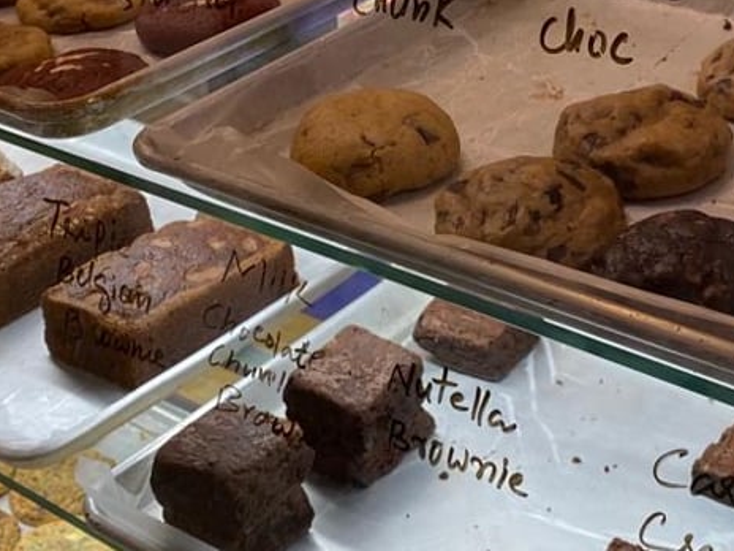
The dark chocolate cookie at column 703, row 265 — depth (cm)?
84.1
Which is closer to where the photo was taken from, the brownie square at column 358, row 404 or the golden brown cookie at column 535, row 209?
golden brown cookie
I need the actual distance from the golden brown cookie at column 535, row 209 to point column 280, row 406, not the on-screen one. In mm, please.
282
